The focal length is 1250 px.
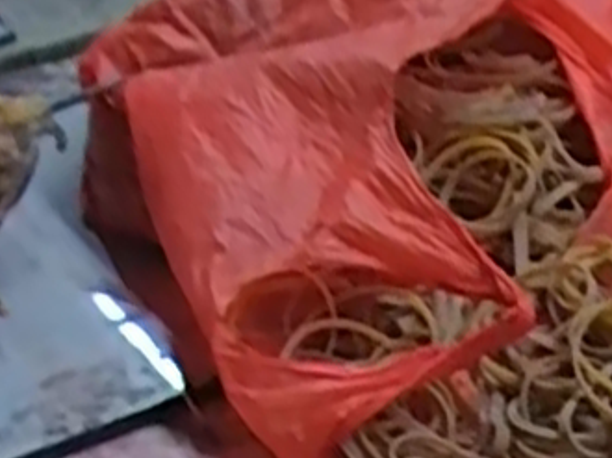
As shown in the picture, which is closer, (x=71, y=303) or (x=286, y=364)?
(x=286, y=364)

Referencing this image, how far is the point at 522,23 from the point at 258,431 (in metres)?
0.317

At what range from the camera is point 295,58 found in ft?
2.018

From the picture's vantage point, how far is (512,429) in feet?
1.699

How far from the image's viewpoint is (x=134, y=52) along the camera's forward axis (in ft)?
2.249

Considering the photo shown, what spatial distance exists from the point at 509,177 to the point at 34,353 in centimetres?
25.0

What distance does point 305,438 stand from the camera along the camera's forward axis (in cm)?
51.2

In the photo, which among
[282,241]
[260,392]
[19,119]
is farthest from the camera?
[19,119]

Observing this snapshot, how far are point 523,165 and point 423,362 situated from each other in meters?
0.155

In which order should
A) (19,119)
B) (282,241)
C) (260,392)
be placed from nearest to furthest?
(260,392)
(282,241)
(19,119)

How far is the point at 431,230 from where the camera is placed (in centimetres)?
55.1

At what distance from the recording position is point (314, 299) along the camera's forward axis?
567mm

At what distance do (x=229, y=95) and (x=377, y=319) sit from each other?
13.7 centimetres

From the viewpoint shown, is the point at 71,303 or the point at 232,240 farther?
the point at 71,303

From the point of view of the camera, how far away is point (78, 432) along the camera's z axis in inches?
21.58

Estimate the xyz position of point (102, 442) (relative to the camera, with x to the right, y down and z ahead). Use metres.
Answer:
(-0.091, 0.096, 0.552)

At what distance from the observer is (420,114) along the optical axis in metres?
0.663

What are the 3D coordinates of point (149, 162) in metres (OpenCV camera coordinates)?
(-0.078, -0.033, 0.623)

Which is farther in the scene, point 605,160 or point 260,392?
point 605,160

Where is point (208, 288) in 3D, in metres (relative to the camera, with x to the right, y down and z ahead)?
(-0.043, 0.026, 0.547)

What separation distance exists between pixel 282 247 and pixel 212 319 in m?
0.048

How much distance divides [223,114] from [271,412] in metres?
0.169

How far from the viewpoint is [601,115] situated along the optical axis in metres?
0.649
